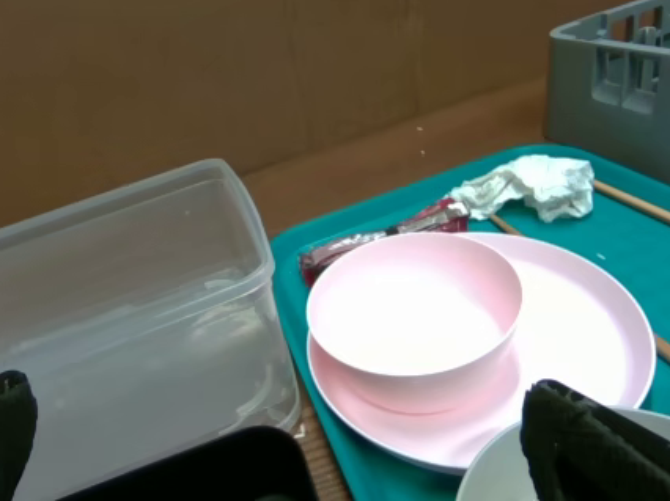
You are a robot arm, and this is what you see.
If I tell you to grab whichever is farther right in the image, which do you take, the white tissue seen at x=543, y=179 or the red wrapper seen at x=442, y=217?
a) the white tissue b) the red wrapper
a) the white tissue
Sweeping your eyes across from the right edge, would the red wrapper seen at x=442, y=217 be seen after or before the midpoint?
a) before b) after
a) before
